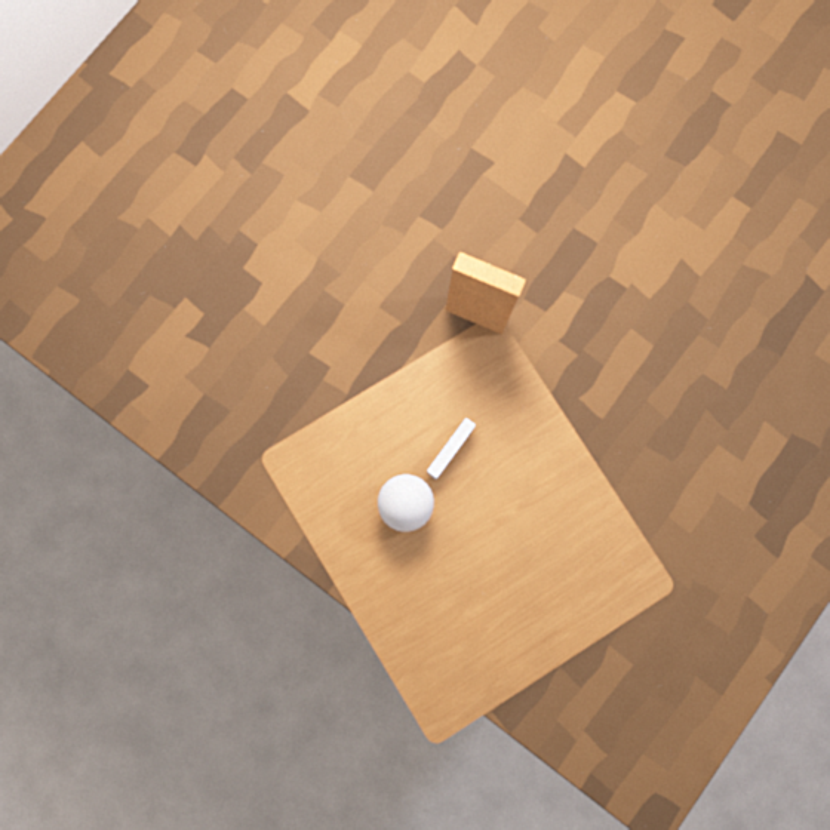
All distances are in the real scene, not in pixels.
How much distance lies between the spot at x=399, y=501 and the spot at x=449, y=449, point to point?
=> approx. 0.098 meters
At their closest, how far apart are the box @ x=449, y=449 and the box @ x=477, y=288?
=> approx. 0.122 meters
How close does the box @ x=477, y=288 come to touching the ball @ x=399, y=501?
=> approx. 0.213 meters
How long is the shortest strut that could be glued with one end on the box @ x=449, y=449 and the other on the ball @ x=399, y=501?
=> approx. 0.014 meters
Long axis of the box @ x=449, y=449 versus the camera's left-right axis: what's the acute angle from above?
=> approx. 54 degrees
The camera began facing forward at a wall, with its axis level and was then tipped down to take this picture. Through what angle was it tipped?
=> approx. 81 degrees
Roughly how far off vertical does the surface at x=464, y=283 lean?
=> approx. 0 degrees
